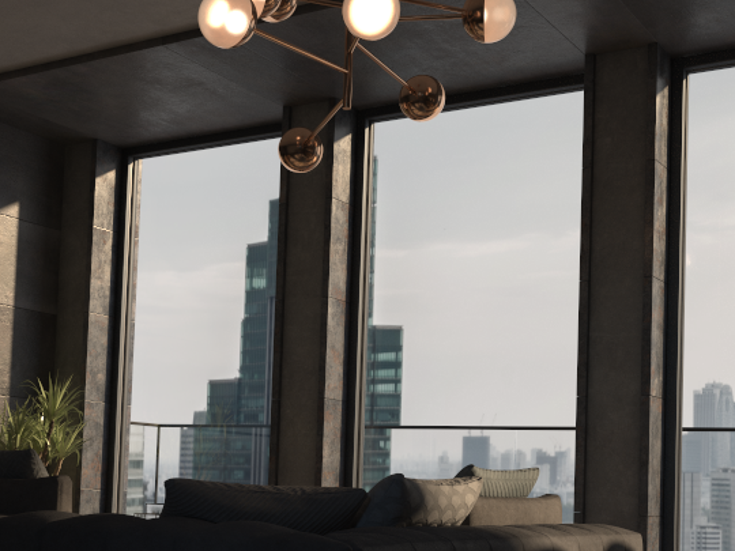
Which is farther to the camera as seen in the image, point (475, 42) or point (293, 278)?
point (293, 278)

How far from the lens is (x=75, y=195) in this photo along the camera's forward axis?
8.36m

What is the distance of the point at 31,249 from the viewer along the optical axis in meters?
8.12

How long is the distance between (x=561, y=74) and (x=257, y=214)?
214cm

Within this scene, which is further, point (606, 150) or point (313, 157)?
point (606, 150)

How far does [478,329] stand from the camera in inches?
274

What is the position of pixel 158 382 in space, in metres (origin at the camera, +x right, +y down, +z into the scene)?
(-1.42, 0.73, 8.07)

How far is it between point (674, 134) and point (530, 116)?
0.85 metres

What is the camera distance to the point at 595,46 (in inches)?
256

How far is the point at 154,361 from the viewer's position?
8.12m

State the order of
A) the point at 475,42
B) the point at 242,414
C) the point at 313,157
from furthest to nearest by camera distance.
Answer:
the point at 242,414 → the point at 475,42 → the point at 313,157

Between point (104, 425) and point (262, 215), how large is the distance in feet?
5.98

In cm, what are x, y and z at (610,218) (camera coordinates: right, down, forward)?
(125, -28, 640)

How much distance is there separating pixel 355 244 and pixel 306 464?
138 cm

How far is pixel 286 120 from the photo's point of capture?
7.51 m

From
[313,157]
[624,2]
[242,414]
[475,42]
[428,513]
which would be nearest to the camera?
[428,513]

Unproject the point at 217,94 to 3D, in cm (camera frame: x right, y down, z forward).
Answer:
(-91, -108, 734)

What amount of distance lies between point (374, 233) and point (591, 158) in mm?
1494

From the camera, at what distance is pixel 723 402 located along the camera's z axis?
6212 millimetres

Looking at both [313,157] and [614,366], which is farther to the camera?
[614,366]

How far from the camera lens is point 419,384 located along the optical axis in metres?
7.08

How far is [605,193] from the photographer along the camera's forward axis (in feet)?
21.1

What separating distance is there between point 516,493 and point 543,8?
2.85 meters
